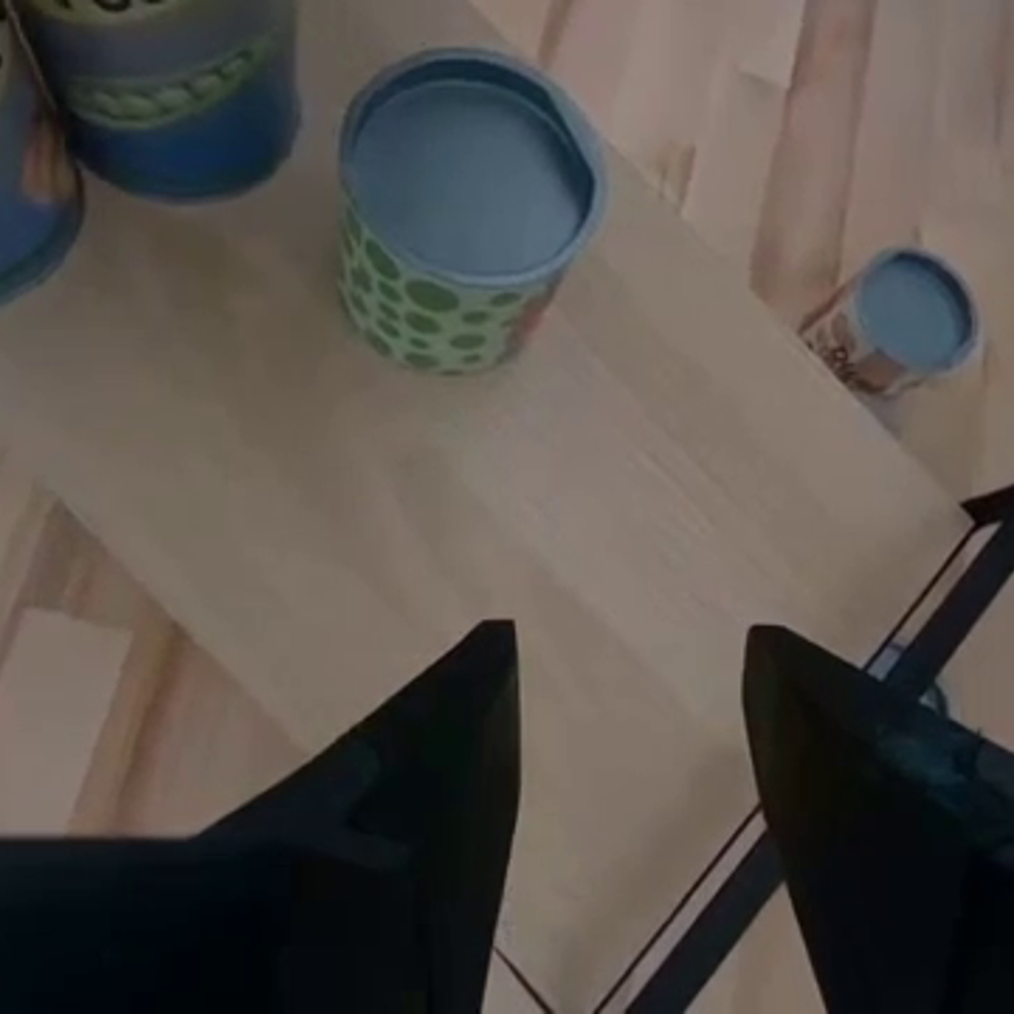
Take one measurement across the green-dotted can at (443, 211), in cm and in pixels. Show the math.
Real span ≈ 6.2 cm
Edges: (345, 211), (604, 211)
Span in pixels = 604 - 345 = 259 px
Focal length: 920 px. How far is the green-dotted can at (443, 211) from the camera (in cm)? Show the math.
Depth = focal length * real span / span in pixels = 920 * 6.2 / 259 = 22.0 cm
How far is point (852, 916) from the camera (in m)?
0.078
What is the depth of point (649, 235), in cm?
29.4
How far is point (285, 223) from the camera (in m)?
0.263
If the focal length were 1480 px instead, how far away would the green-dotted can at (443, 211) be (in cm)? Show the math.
Depth = focal length * real span / span in pixels = 1480 * 6.2 / 259 = 35.4 cm
